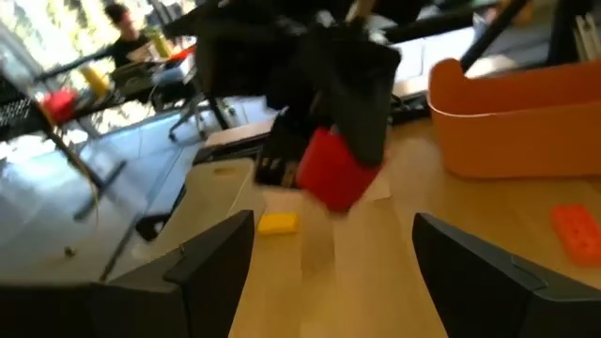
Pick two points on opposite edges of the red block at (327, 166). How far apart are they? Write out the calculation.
True size ≈ 3.7 cm
Edges: (306, 151), (363, 193)
Size in the image = sqrt((363 - 306)^2 + (193 - 151)^2) = 71 px
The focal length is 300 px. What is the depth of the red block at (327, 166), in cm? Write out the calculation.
Depth = focal length * true size / size in the image = 300 * 3.7 / 71 = 15.6 cm
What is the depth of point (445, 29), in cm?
84.1
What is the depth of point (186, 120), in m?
3.364
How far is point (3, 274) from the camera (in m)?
2.219
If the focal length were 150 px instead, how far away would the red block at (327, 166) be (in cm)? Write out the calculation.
Depth = focal length * true size / size in the image = 150 * 3.7 / 71 = 7.8 cm
